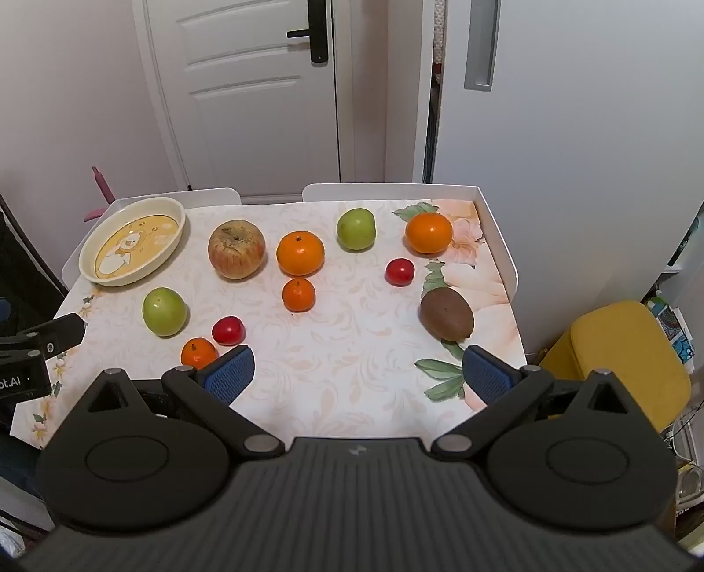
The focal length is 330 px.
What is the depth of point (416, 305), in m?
0.372
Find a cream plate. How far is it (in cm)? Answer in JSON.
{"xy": [135, 241], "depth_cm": 45.9}
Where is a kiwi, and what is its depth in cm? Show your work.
Position in the image: (445, 312)
Edges: (427, 292), (465, 338)
Apparent span = sqrt((465 - 427)**2 + (338 - 292)**2) = 60 px
Actual span ~ 6.3 cm
Distance = focal length * actual span / apparent span = 330 * 6.3 / 60 = 34.6 cm
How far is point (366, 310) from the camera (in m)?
0.370
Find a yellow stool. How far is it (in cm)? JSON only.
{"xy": [621, 338], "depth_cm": 67.8}
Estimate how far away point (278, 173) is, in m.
1.446
